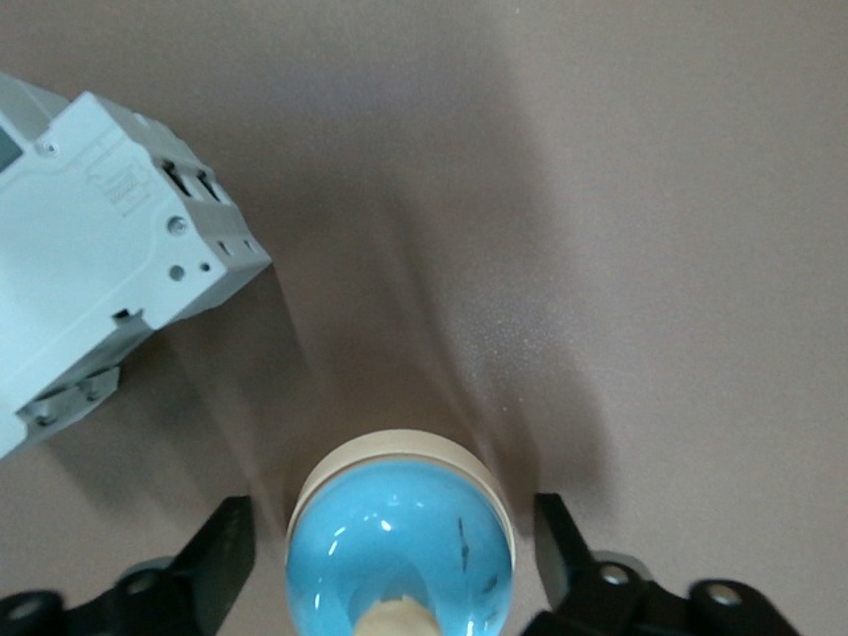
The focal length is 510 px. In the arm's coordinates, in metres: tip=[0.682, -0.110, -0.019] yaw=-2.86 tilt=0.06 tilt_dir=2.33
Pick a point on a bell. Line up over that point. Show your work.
Bell: pixel (398, 543)
Where the gripper would land: (393, 506)
Offset right in the picture ≈ 0.003 m
Offset up in the picture ≈ 0.016 m, ignoring height (the point only appears below the landing spot because of the viewpoint)
Picture right, in the arm's axes = (cos(yaw), sin(yaw)) = (cos(-2.86), sin(-2.86)) = (-0.961, -0.278)
Picture up, in the arm's axes = (-sin(yaw), cos(yaw)) = (0.278, -0.961)
Move = offset right · picture right + offset up · picture up = 0.003 · (-0.961, -0.278) + 0.016 · (0.278, -0.961) = (0.002, -0.016) m
Target = tip + move = (0.682, -0.110) + (0.002, -0.016) = (0.684, -0.126) m
Length of the move = √(0.002² + (-0.016)²) = 0.016 m
Lined up to begin with (within 0.02 m)? 0.016 < 0.02, so yes
